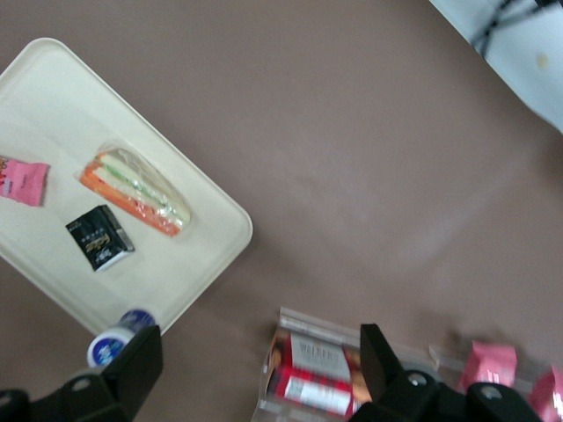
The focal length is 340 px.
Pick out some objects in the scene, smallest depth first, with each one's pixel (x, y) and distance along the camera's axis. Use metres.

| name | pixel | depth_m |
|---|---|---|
| clear plastic container | [310, 392] | 0.377 |
| red snack package | [321, 375] | 0.381 |
| white and blue bottle | [103, 350] | 0.392 |
| pink snack packet | [24, 183] | 0.424 |
| pink snack packet | [486, 362] | 0.430 |
| black snack packet | [98, 232] | 0.435 |
| wrapped sandwich | [120, 175] | 0.440 |
| white plastic tray | [55, 111] | 0.447 |

